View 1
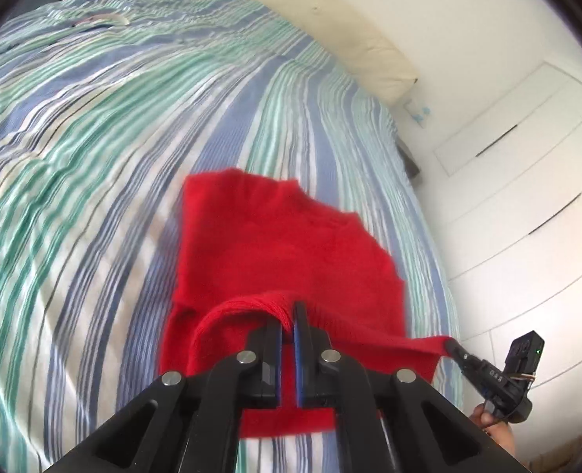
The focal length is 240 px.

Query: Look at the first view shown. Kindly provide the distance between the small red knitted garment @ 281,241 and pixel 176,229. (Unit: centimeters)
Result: ~12.8 cm.
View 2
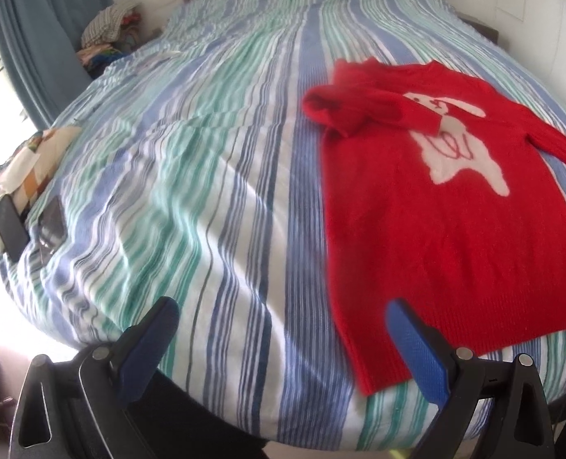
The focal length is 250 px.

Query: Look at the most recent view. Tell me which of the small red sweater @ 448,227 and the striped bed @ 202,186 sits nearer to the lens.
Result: The small red sweater.
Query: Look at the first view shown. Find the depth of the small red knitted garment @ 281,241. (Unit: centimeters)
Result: ~29.8 cm.
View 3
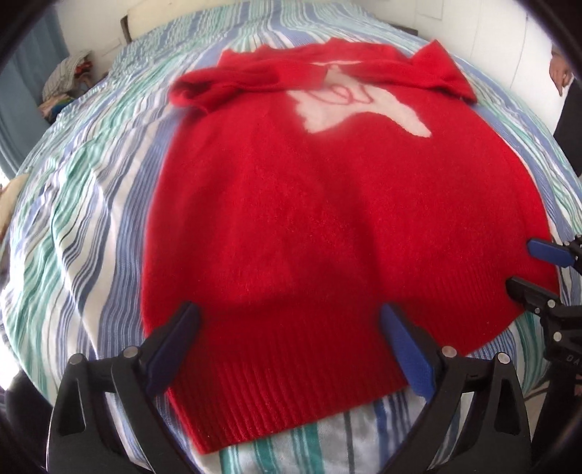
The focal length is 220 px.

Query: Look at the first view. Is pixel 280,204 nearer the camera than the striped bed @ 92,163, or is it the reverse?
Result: The striped bed @ 92,163.
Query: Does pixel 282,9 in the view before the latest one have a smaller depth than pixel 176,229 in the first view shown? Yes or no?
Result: No.
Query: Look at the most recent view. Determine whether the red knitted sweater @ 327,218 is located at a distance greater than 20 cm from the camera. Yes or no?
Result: No.
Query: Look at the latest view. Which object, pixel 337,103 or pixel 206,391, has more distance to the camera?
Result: Pixel 337,103.
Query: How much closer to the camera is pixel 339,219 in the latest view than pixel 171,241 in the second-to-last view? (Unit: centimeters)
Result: 12.4 cm.
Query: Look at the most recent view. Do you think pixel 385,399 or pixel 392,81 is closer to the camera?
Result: Pixel 385,399.
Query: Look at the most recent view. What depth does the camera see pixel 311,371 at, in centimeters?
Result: ~8.0 cm.
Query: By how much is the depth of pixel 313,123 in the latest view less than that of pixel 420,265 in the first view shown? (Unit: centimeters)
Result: 39.9 cm.
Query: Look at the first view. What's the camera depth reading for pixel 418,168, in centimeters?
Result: ~156.2 cm.
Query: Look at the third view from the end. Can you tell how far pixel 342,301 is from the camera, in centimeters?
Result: ~30.8 cm.
